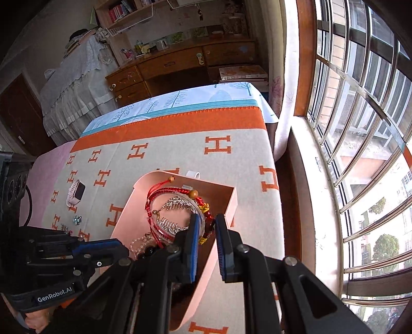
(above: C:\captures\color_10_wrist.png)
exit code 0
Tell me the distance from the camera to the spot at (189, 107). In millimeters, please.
370 mm
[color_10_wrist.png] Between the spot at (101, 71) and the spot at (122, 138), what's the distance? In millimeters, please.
1244 mm
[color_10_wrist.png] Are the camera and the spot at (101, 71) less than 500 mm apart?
nope
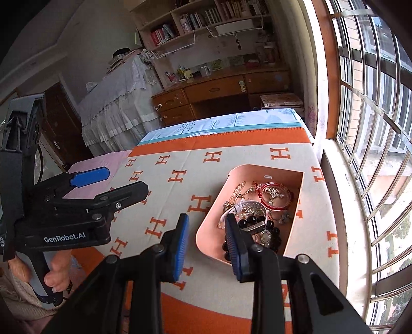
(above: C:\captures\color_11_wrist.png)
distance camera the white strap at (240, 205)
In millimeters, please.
247 mm
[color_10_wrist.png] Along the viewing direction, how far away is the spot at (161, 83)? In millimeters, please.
1089 mm
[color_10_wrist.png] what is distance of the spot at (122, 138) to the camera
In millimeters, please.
366 mm
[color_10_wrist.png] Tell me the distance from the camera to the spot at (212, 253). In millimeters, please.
140 mm
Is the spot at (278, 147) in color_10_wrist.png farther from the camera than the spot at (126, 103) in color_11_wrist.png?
nope
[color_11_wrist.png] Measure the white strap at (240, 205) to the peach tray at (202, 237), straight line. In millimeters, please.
80 mm
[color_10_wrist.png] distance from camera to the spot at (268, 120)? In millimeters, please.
490 mm
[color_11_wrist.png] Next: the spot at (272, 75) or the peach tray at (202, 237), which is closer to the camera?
the peach tray at (202, 237)
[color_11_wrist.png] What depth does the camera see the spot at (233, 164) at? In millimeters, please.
371 mm
